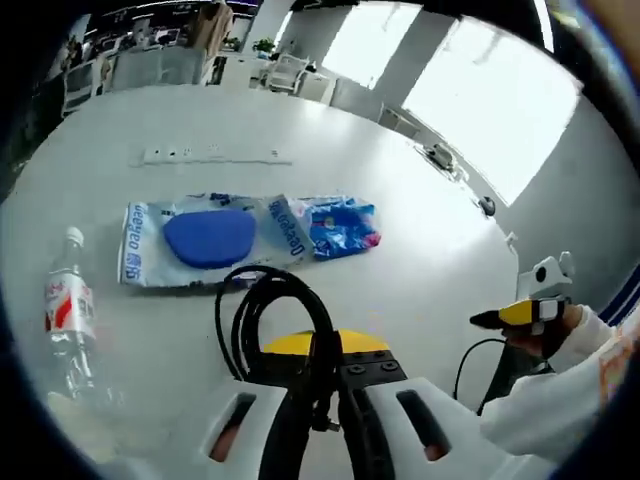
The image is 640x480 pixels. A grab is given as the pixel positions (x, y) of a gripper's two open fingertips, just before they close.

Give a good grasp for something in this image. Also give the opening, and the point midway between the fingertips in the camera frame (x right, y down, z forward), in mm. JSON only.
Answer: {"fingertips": [[238, 289], [246, 263]], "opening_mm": 29, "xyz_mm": [-76, 34, 178]}

